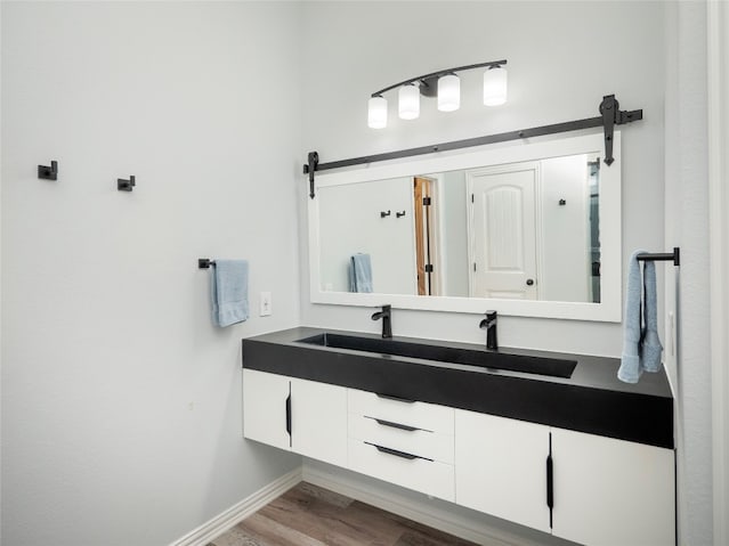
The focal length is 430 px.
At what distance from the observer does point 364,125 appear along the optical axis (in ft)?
7.39

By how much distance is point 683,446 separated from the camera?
2.88 feet

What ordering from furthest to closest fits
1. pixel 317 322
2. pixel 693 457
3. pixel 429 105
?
pixel 317 322 > pixel 429 105 > pixel 693 457

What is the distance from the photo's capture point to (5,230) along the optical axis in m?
1.34

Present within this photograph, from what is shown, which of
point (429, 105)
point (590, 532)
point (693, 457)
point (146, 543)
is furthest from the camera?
point (429, 105)

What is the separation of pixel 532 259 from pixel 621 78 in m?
0.75

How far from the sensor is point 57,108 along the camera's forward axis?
4.80ft

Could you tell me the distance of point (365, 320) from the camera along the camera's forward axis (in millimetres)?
2283

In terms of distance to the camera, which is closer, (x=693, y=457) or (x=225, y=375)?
(x=693, y=457)

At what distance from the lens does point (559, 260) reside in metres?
1.76

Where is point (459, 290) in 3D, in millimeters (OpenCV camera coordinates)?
(441, 79, 1991)

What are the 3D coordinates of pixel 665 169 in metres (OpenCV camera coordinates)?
(1.04, -0.36, 1.48)

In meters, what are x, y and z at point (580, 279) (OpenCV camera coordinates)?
(0.87, 0.03, 1.72)

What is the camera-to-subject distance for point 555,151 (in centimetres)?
173

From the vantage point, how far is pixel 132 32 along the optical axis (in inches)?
66.1

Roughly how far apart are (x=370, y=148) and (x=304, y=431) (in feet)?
4.71

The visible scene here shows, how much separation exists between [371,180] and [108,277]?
50.6 inches

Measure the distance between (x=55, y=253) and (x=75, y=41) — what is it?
0.75 m

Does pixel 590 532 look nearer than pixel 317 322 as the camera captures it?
Yes

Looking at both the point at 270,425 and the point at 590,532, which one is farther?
the point at 270,425

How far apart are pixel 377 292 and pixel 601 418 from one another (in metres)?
1.21

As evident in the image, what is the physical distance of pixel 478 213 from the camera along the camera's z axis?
1.95 metres

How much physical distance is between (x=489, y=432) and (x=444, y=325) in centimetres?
64
